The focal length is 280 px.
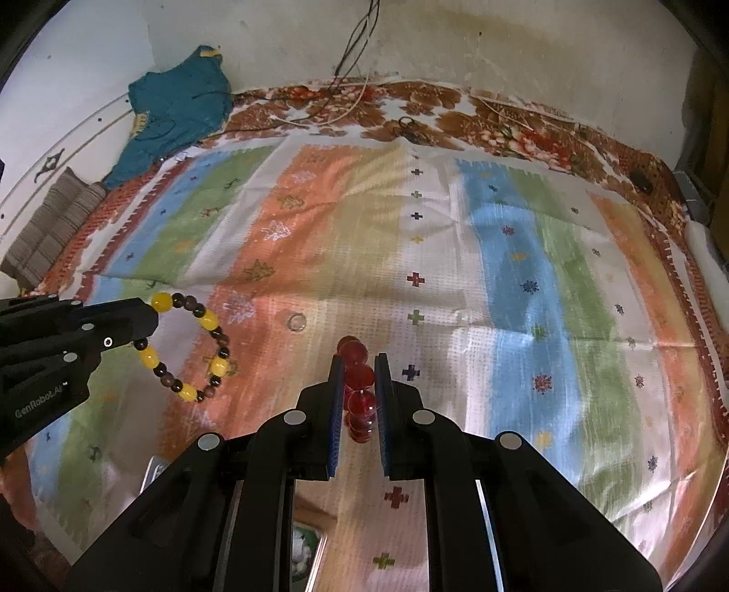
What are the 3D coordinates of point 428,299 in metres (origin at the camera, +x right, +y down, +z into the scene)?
(0.068, 0.001, 0.293)

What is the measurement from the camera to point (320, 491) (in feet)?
0.627

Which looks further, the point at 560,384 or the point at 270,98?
the point at 270,98

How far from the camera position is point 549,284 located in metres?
0.301

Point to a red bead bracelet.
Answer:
[360, 392]

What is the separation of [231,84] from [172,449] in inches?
43.80

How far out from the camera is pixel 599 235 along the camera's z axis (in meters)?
0.376

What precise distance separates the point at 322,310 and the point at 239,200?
0.266 metres

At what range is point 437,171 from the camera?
449 millimetres

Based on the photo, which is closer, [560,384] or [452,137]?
[560,384]

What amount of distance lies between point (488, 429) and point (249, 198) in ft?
1.491

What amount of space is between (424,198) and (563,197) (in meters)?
0.320

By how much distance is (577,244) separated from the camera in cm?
35.8

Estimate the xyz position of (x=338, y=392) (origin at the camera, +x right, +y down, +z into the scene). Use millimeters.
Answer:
(-9, 34, 98)

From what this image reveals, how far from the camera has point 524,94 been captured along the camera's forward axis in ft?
1.937

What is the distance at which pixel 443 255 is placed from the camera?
0.332m

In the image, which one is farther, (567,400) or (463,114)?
(463,114)

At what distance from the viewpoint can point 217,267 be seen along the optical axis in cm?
33.0
